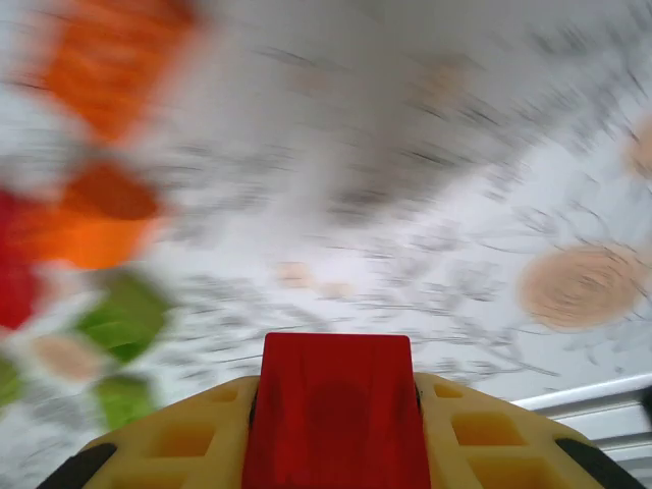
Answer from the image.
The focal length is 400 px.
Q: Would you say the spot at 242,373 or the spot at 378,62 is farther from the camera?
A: the spot at 242,373
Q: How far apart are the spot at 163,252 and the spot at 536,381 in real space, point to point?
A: 170 millimetres
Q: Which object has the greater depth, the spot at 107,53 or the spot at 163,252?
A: the spot at 163,252
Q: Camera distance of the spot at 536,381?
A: 171 millimetres
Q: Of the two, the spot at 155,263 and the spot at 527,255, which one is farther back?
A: the spot at 155,263
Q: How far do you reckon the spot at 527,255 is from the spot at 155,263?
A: 149 millimetres
